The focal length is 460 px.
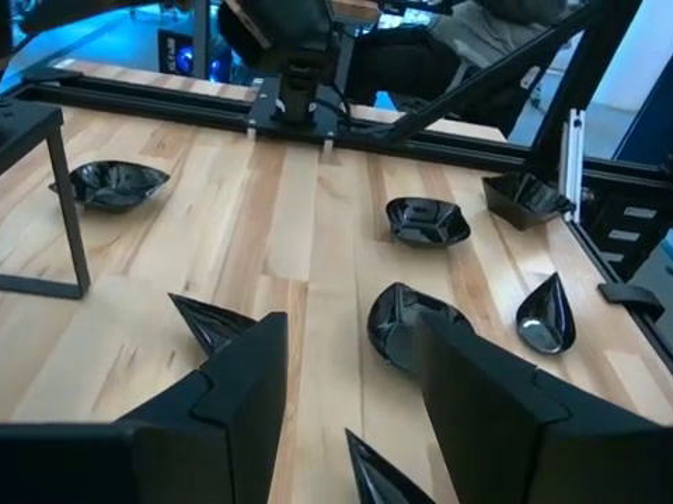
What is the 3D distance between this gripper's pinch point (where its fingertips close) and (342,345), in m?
0.25

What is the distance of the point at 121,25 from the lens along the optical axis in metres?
3.40

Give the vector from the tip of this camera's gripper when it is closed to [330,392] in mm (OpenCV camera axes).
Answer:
(-9, 79, 210)

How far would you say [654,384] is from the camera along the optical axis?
0.39 metres

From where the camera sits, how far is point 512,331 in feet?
1.34

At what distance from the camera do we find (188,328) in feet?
1.12

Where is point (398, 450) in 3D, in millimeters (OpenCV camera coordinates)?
(40, 129, 295)

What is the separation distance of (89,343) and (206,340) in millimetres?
85

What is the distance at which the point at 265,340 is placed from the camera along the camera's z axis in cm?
8.7

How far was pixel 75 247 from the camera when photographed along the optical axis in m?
0.32

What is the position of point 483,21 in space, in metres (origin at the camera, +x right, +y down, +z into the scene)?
(0.592, -0.935, 1.872)

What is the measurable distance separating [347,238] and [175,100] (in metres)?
0.37

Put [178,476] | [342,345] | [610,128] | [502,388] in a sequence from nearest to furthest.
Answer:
1. [178,476]
2. [502,388]
3. [342,345]
4. [610,128]

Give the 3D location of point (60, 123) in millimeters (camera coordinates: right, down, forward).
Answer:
(-172, -80, 274)

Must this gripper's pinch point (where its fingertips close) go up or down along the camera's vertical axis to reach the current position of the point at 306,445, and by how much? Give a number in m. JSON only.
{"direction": "down", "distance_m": 0.103}

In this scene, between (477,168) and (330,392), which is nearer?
(330,392)

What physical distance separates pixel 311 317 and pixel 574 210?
15.89 inches

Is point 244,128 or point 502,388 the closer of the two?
point 502,388

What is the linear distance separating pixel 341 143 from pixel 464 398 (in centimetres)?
59.1

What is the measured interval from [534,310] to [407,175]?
0.870 feet

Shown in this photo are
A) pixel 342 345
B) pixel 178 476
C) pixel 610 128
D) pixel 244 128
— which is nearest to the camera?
pixel 178 476

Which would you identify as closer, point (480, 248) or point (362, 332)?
point (362, 332)

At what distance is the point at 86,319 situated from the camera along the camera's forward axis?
1.080ft

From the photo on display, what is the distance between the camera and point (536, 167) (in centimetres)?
66.1

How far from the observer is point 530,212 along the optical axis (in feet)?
1.78

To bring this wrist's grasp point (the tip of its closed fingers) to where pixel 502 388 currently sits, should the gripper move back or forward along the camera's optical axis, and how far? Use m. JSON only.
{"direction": "back", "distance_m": 0.041}

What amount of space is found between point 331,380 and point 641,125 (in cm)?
292.7
